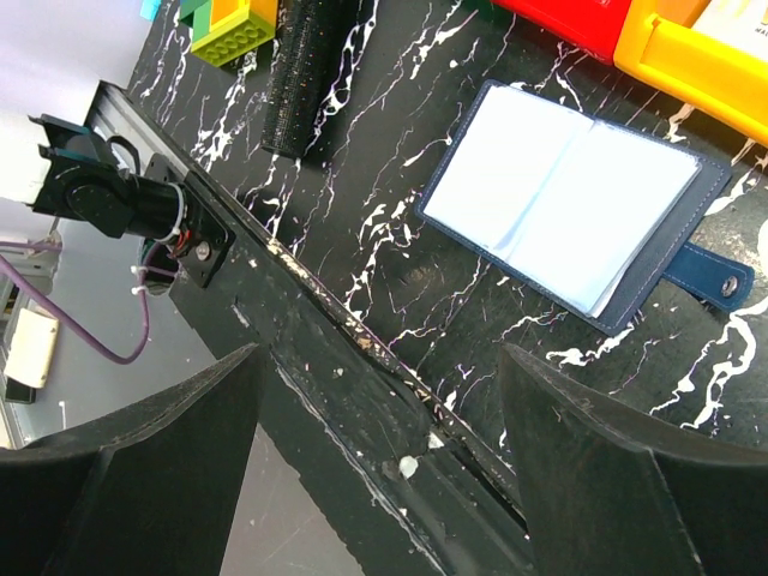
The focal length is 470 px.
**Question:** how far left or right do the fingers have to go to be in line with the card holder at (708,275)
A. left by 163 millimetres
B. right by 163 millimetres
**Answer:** B.

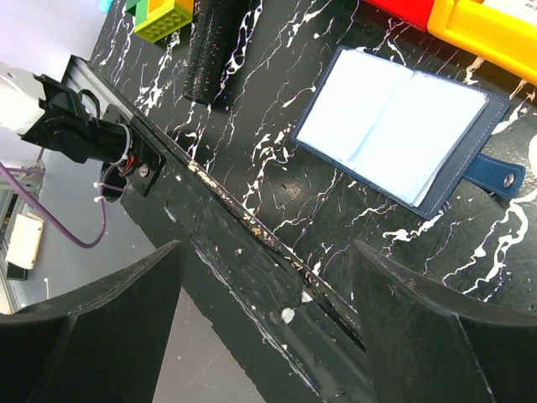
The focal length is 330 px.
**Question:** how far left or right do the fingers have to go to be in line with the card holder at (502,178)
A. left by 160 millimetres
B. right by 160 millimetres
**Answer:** B.

